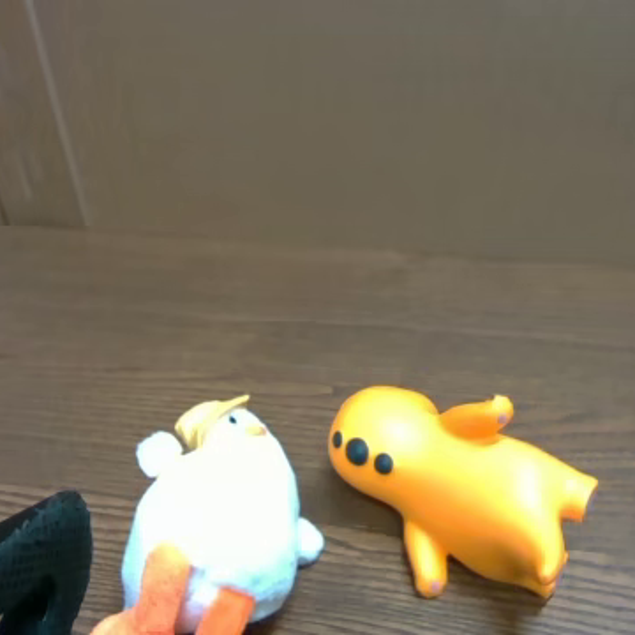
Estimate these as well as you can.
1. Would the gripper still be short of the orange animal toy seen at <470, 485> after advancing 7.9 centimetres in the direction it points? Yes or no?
yes
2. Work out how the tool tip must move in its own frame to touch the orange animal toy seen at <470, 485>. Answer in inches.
right: 1.7 inches; down: 4.4 inches; forward: 5.2 inches
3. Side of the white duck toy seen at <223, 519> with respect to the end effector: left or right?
left
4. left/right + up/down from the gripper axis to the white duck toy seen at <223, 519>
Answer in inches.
left: 2.4 inches; down: 4.0 inches
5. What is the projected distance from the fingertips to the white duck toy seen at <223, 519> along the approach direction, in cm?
approx. 10.1 centimetres
